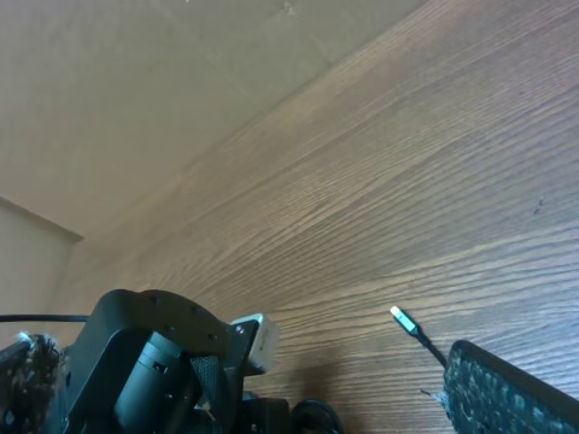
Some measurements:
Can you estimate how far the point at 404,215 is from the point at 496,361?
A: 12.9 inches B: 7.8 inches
A
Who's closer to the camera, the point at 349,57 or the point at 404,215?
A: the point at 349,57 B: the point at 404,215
B
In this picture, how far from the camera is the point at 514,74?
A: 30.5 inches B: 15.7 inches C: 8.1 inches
B
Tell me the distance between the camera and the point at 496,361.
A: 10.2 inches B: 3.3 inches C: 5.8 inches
B
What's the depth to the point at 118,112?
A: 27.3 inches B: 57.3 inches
A
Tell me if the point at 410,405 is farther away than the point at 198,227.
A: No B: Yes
A
